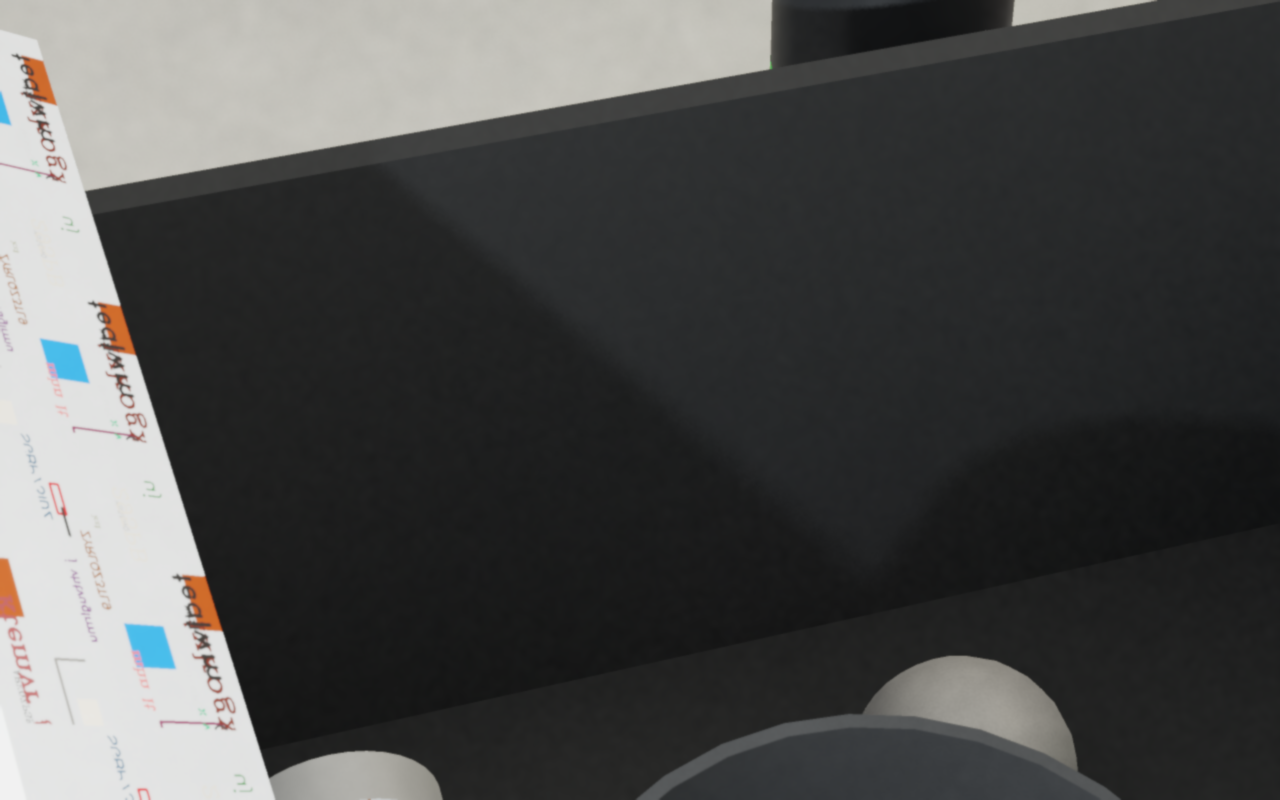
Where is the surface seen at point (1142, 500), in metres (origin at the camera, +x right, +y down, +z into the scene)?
(0.165, 0.033, 0.865)

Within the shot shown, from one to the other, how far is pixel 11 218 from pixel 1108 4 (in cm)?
83.7

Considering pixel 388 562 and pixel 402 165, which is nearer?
pixel 402 165

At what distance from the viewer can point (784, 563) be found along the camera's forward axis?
2.743 feet

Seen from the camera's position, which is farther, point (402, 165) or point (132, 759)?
point (402, 165)

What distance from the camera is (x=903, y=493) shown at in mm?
830

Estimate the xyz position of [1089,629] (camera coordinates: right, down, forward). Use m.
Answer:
(0.146, 0.075, 0.858)

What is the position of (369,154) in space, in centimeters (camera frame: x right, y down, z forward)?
(-7.1, -6.4, 69.2)

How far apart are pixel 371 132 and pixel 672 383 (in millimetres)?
595

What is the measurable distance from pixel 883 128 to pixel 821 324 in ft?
0.228

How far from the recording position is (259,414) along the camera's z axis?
0.734 m

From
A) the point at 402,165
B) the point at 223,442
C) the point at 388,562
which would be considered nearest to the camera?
the point at 402,165

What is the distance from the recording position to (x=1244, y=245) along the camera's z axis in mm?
801

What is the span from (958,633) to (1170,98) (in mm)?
199

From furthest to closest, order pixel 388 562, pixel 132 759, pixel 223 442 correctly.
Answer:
1. pixel 388 562
2. pixel 223 442
3. pixel 132 759

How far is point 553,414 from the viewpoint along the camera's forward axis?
0.766 m

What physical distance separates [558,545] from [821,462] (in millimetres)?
85

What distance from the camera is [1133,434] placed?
0.843 metres

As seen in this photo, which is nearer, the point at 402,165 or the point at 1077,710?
the point at 402,165

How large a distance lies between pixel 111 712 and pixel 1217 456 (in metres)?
0.482

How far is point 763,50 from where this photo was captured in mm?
1295

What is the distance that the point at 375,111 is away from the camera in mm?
1324

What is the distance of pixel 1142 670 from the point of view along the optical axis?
2.771 feet
